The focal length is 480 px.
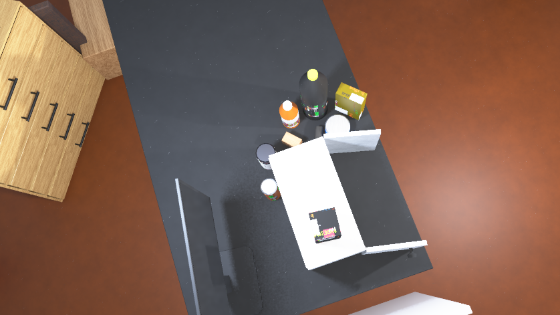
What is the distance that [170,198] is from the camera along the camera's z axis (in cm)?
167.4

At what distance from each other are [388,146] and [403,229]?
0.777 metres

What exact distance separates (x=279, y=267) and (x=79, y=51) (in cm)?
149.5

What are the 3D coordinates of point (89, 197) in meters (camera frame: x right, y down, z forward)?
(-0.942, 0.199, 2.376)

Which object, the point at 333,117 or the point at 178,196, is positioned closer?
the point at 178,196

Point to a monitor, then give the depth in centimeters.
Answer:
(210, 264), 131.9 centimeters

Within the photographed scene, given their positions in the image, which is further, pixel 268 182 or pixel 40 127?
pixel 40 127

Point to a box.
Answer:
(325, 225)

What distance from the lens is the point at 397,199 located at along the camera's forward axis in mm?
1598

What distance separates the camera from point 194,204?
4.266 ft

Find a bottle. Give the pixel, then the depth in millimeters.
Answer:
(314,94), 1452 millimeters

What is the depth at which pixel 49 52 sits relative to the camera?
6.663 ft

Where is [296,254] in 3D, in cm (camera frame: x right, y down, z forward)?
(5.4, 31.9, 159.0)

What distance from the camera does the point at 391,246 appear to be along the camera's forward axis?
1364mm

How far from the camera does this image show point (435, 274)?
2.140m

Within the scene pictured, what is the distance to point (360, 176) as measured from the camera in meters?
1.627

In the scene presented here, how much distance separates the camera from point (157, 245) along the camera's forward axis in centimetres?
228.9

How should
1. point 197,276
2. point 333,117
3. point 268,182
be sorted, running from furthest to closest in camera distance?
point 333,117 → point 268,182 → point 197,276

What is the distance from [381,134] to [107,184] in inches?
53.89

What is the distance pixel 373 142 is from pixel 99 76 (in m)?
1.565
